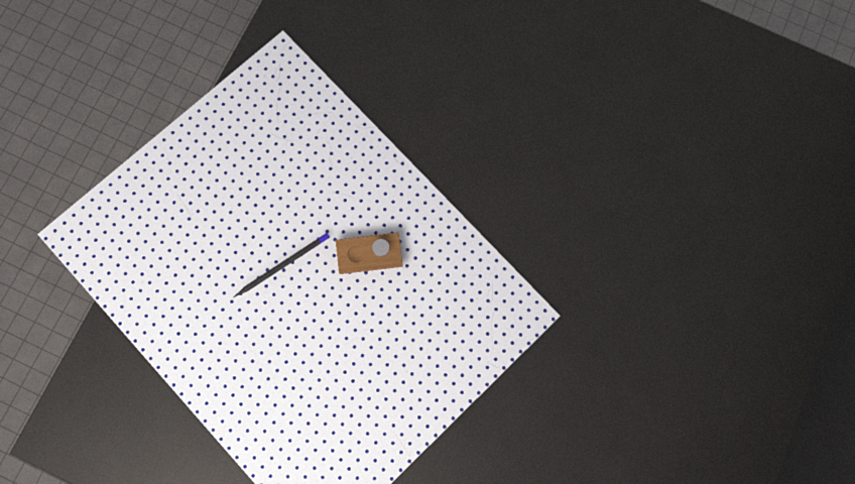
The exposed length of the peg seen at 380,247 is 0.7 centimetres.
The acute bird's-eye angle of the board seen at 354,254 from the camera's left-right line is 7°.
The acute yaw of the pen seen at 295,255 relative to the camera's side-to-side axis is 34°.
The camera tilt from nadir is 10°.
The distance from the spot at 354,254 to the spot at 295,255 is 7.1 centimetres.
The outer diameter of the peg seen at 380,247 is 2.1 centimetres.
